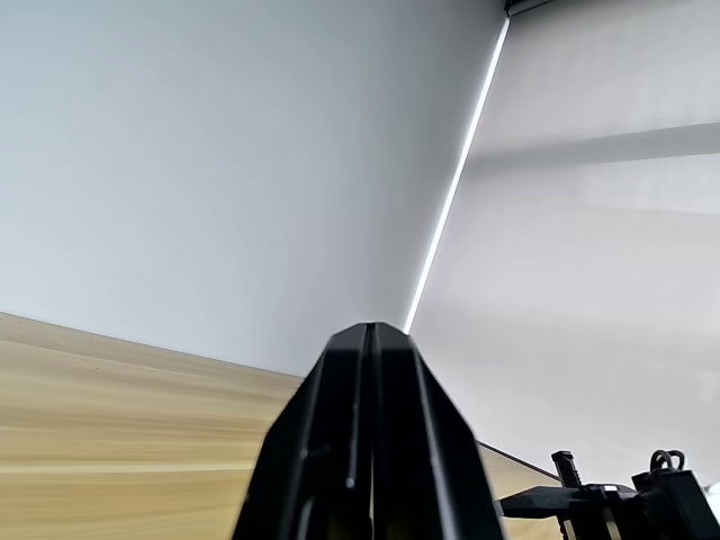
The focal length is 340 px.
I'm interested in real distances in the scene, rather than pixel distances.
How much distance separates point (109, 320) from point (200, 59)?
1.569 ft

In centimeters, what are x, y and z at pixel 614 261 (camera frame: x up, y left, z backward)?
(7.9, -60.1, -82.0)

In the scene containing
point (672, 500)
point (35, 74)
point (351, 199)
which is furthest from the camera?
point (351, 199)

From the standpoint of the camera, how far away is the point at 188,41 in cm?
57.6

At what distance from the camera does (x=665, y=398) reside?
0.72 meters

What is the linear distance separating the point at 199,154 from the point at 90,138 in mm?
159

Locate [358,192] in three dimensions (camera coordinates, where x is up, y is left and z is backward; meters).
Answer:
(0.267, 0.017, -0.895)

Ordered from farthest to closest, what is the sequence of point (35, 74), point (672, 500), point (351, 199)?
point (351, 199) → point (35, 74) → point (672, 500)

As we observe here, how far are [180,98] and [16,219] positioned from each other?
0.31m

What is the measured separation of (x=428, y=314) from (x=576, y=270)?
42.0cm

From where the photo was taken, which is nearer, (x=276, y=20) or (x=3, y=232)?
(x=3, y=232)

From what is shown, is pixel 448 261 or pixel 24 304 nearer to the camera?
pixel 24 304

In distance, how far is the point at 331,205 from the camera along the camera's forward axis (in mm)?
847

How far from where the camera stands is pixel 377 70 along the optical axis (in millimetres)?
853

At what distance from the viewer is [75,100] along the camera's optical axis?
1.625 ft

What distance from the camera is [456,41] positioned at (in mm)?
1002

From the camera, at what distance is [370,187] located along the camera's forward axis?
3.008 ft

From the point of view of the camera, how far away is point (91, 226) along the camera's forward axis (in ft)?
1.77

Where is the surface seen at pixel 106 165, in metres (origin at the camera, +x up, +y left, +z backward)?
(0.202, 0.406, -0.536)

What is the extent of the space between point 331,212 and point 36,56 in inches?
21.88

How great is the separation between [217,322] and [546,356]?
792 millimetres

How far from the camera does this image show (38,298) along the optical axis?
514 mm

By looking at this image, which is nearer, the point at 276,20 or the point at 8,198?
the point at 8,198
